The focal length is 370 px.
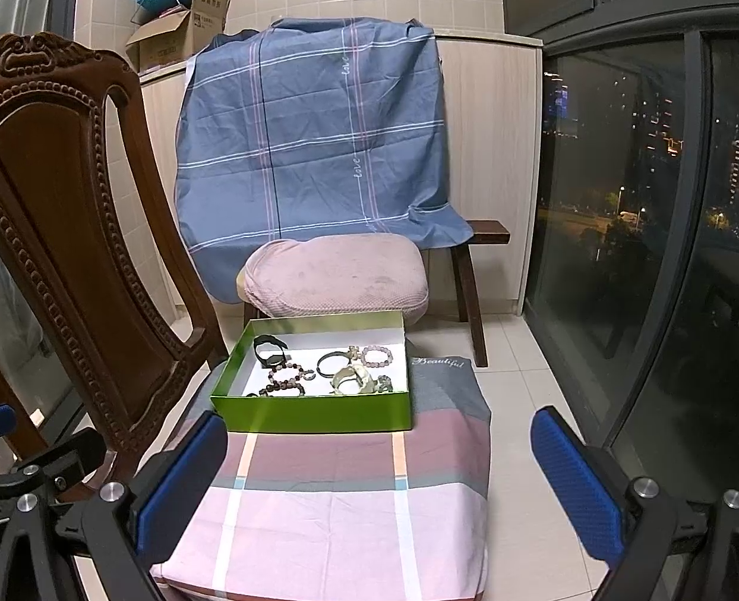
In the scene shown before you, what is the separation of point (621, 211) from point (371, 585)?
37.23 inches

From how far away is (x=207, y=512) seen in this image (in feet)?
1.200

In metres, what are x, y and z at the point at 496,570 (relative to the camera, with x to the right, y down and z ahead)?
(0.271, 0.586, 0.597)

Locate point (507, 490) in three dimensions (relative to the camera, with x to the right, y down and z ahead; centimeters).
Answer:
(34.5, 47.9, 78.4)

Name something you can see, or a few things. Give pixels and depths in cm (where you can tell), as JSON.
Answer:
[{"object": "green box", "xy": [316, 416], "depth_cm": 46.3}, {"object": "pale bead bracelet", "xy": [378, 355]}, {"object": "black watch strap", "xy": [269, 352], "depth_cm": 64.4}, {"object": "pink cushion", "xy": [334, 276], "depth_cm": 74.1}, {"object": "carved wooden chair", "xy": [49, 232]}, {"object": "plaid cloth", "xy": [328, 523], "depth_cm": 35.8}]

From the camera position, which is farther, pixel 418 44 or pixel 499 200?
pixel 499 200

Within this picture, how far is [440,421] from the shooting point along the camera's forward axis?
1.562 ft

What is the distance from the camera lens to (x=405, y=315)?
25.92 inches

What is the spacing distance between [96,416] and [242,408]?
203 millimetres

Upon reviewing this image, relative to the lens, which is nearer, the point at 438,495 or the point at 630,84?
the point at 438,495

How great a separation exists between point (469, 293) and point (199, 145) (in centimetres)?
106.5

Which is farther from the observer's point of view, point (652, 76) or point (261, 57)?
point (261, 57)

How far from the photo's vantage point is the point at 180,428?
1.520ft

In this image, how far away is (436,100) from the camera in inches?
41.54

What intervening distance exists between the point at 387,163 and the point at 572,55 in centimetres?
73.0

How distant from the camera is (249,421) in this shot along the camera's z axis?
475 mm

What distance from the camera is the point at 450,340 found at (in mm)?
1365

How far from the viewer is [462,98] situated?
3.520 feet
